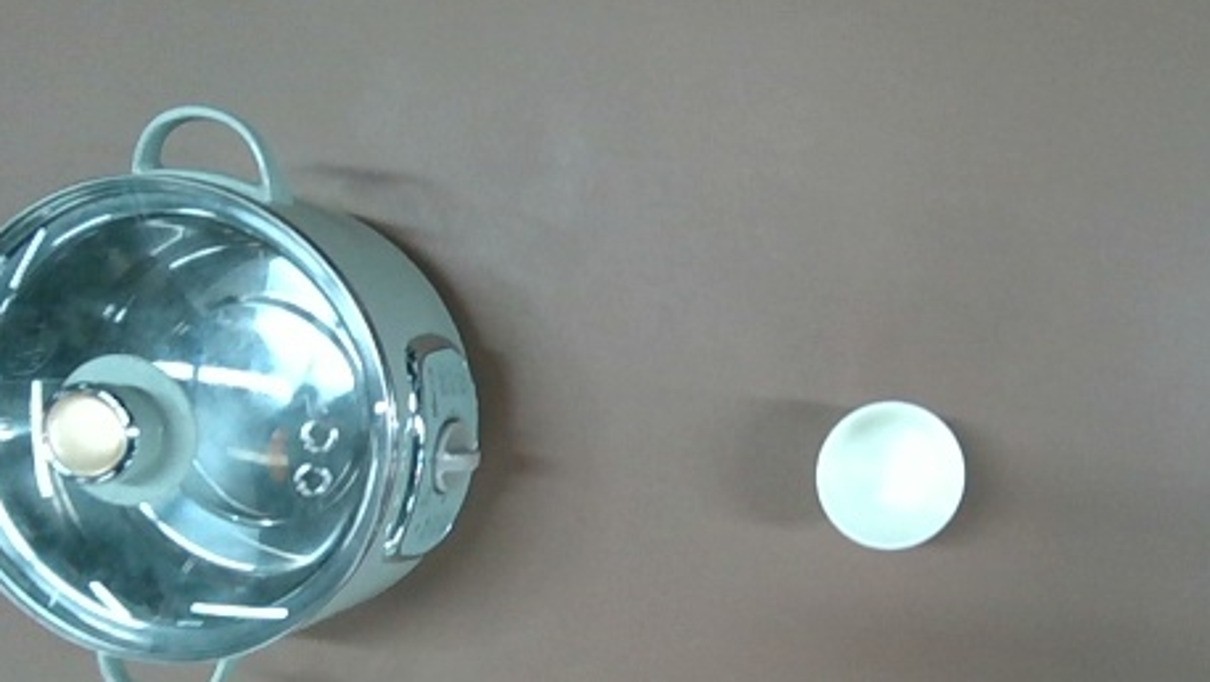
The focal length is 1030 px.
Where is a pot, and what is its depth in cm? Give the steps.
Position in the image: (173, 397)
Edge pixels: (45, 199), (334, 610)
Apparent size = sqrt((334 - 45)**2 + (610 - 199)**2) = 502 px
Real size ~ 24.0 cm
Depth = focal length * real size / apparent size = 1030 * 24.0 / 502 = 49.2 cm
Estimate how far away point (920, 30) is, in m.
0.59
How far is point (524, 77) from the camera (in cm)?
60.4
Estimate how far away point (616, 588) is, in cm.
63.9
